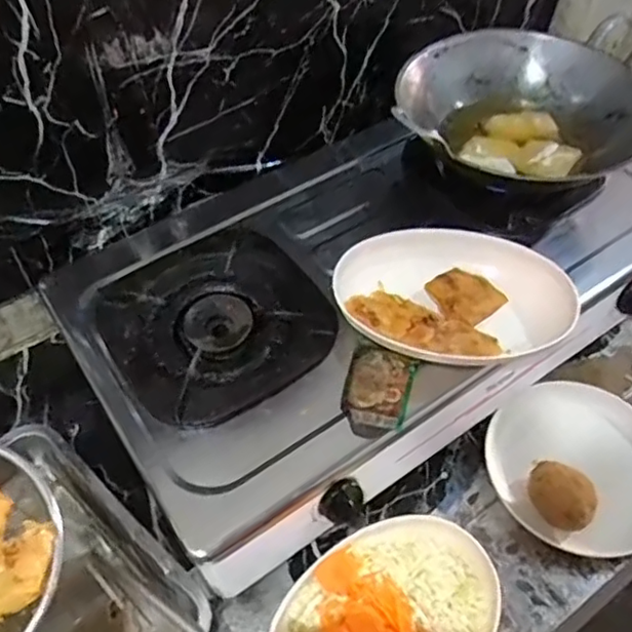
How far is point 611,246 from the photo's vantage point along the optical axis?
88.0 cm

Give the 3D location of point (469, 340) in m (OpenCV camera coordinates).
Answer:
(0.147, 0.023, 0.606)

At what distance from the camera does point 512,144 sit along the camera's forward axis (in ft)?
2.539

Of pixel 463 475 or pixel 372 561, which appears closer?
pixel 372 561

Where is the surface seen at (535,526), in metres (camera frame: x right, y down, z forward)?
(0.222, 0.214, 0.640)

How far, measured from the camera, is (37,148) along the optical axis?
0.637 meters

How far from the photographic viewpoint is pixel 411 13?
2.600ft

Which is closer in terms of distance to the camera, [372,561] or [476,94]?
[372,561]

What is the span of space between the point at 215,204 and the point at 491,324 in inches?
14.96

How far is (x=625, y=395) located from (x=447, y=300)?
0.276 m

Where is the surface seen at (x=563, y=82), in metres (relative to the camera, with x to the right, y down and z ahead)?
(0.317, -0.298, 0.807)

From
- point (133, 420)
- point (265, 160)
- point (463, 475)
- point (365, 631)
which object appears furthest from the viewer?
point (265, 160)

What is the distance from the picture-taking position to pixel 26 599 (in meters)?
0.423

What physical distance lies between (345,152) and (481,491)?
494 mm

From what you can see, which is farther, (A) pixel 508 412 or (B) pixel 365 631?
(A) pixel 508 412

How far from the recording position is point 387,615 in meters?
0.552

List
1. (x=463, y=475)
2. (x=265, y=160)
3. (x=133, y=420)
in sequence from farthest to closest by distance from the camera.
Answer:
(x=265, y=160), (x=463, y=475), (x=133, y=420)

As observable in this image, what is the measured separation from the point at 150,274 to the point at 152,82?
7.96 inches

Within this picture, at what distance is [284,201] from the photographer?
77.8 centimetres

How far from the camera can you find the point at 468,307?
62.8 cm

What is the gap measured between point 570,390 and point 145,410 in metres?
0.464

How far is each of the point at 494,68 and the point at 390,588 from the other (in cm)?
64.2

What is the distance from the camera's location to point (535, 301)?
2.087 feet
